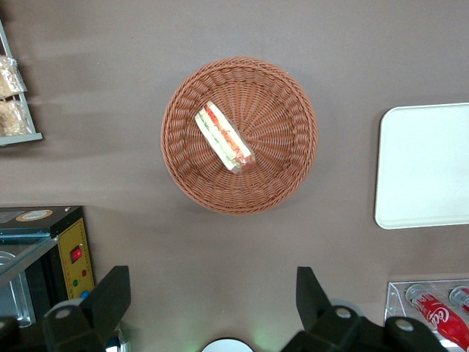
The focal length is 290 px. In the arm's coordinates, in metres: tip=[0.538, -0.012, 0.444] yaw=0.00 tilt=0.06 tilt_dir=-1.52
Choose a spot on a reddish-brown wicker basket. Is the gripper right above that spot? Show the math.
Reddish-brown wicker basket: at (256, 94)
Going straight down, the gripper lands at: (227, 170)
Offset right in the image ≈ 0.057 m
Offset up in the image ≈ 0.126 m
Image right, in the arm's axes = (cos(yaw), sin(yaw)) = (cos(0.00), sin(0.00)) = (1.000, 0.000)
Image up, in the arm's axes = (-sin(yaw), cos(yaw)) = (0.000, 1.000)
Move = offset right × image right + offset up × image up = 0.057 × (1.000, 0.000) + 0.126 × (0.000, 1.000) = (0.057, 0.126) m
Target = tip + move = (0.538, -0.012) + (0.057, 0.126) = (0.595, 0.114) m
Length of the move = √(0.057² + 0.126²) = 0.138 m
Lined up (within 0.02 m)? 0.138 ≥ 0.02, so no
